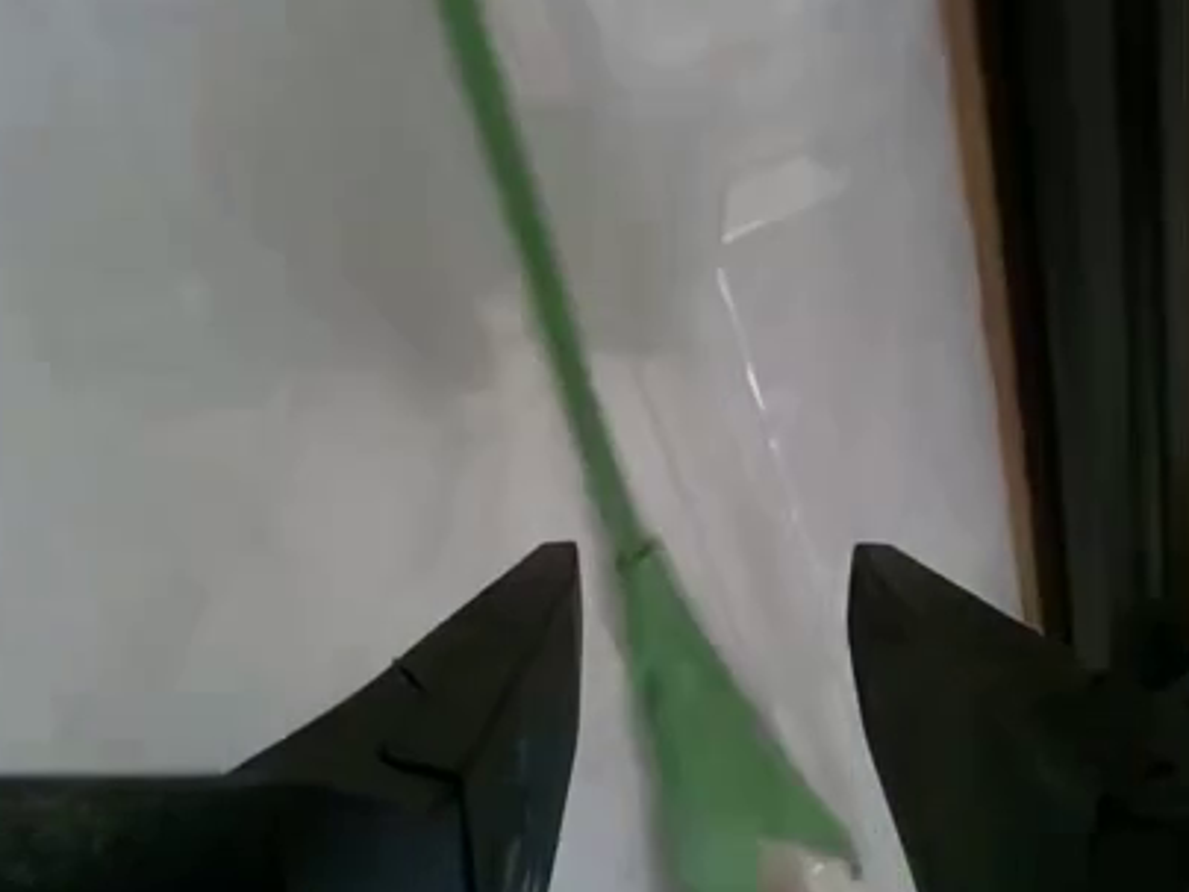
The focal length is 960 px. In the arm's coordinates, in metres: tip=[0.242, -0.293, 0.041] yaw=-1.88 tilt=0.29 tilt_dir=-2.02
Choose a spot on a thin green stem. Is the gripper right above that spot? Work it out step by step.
Thin green stem: pixel (569, 375)
Spot straight below the gripper: (626, 458)
Gap right in the image ≈ -0.009 m
Gap up in the image ≈ 0.014 m
Image right, in the arm's axes = (cos(yaw), sin(yaw)) = (cos(-1.88), sin(-1.88)) = (-0.304, -0.953)
Image up, in the arm's axes = (-sin(yaw), cos(yaw)) = (0.953, -0.304)
Move = gap right × image right + gap up × image up = -0.009 × (-0.304, -0.953) + 0.014 × (0.953, -0.304) = (0.016, 0.004) m
Goal = tip + move = (0.242, -0.293) + (0.016, 0.004) = (0.258, -0.289) m
Distance to move = √(0.016² + 0.004²) = 0.016 m
Lined up (within 0.02 m)? 0.016 < 0.02, so yes
